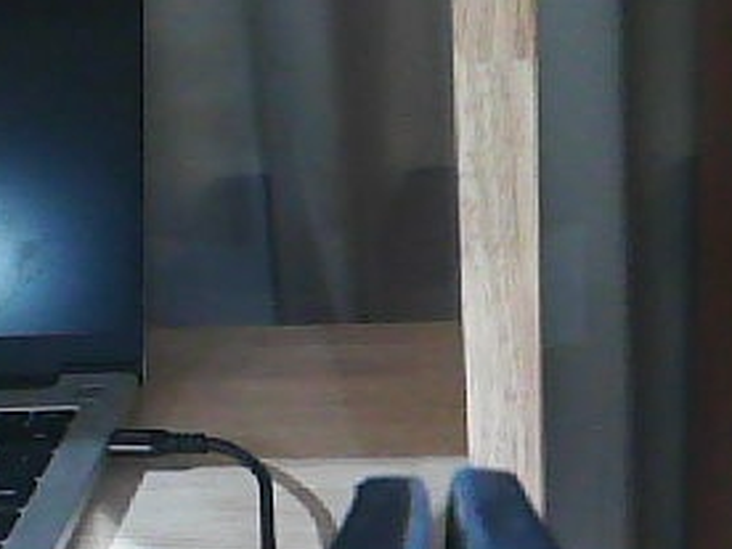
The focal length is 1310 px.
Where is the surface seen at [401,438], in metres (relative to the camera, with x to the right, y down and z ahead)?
(0.014, 0.066, 0.527)

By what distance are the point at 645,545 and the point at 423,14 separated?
35.0cm

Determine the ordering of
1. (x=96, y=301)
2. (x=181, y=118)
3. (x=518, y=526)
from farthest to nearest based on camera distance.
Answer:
(x=181, y=118) > (x=96, y=301) > (x=518, y=526)

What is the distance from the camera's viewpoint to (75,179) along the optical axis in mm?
565

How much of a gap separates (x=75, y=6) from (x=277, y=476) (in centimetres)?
22.3

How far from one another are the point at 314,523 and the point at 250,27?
30.4cm

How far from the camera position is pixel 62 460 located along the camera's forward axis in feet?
1.633

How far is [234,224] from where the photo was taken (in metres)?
0.721

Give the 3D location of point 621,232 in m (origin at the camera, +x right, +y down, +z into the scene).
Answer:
(0.140, -0.023, 0.712)

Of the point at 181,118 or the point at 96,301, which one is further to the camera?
the point at 181,118

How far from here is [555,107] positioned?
2.195 feet

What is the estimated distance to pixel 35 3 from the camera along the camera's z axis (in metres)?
0.571

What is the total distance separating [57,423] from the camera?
52.4 centimetres

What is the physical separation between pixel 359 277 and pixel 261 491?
27.4 centimetres

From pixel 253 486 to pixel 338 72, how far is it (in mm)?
274

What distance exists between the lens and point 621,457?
0.768m

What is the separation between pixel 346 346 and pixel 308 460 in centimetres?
11.1

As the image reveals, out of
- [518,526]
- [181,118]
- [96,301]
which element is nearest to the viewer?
[518,526]

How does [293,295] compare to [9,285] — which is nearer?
[9,285]

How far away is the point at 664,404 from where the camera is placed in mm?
776

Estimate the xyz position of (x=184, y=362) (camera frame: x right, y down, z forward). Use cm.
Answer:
(-8.2, 4.0, 59.9)

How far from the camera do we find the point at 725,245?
731 millimetres
